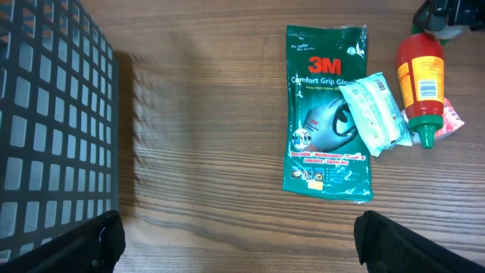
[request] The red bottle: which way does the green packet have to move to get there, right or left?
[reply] Right
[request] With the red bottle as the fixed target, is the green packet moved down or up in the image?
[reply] Up
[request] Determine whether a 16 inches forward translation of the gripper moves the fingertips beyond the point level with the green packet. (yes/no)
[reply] Yes
